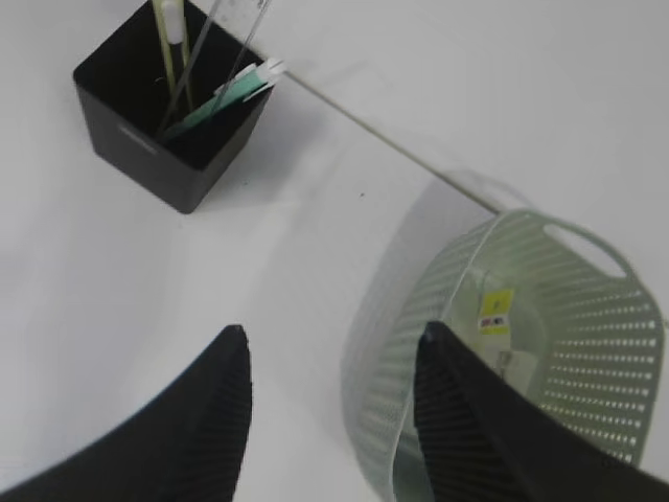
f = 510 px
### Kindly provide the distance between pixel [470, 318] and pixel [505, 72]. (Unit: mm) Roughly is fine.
about 220mm

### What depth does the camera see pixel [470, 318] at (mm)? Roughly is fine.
about 392mm

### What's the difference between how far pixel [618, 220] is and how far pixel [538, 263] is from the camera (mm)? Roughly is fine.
about 85mm

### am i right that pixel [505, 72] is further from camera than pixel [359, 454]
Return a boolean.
true

